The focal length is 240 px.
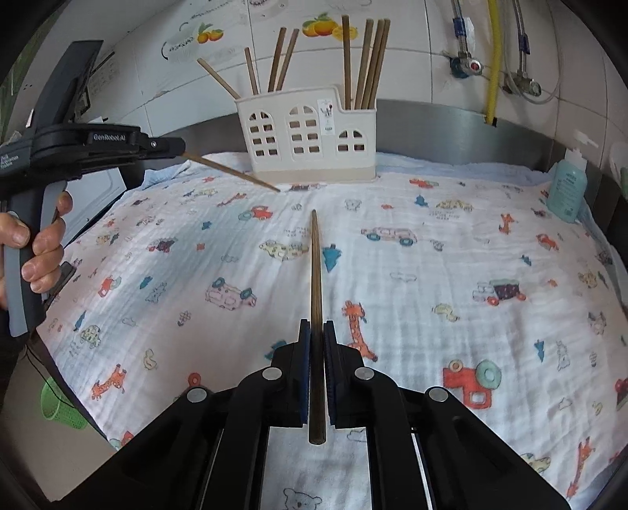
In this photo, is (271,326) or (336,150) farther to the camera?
(336,150)

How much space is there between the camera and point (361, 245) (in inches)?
8.69

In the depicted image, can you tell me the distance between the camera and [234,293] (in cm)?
19.3

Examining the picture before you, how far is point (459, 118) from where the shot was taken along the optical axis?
0.32 m

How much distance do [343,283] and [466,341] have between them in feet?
0.34

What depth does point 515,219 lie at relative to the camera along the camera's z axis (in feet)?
0.76

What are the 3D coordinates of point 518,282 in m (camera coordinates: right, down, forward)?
(0.188, 0.014, 0.162)

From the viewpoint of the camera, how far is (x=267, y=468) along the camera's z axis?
0.09 m

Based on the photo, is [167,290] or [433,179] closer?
[167,290]

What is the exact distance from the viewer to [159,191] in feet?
1.42

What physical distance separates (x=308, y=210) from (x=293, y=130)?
0.12m

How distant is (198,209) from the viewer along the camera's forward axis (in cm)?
32.0

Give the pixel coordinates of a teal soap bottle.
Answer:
[566, 188]

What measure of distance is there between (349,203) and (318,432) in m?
0.25

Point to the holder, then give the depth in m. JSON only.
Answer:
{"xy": [309, 133], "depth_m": 0.286}

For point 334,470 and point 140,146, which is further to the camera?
point 140,146

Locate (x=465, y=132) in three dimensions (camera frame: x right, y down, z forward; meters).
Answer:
(0.282, -0.250, 0.331)

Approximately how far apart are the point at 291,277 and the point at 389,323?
8.8 cm

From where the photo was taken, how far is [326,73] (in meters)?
0.34
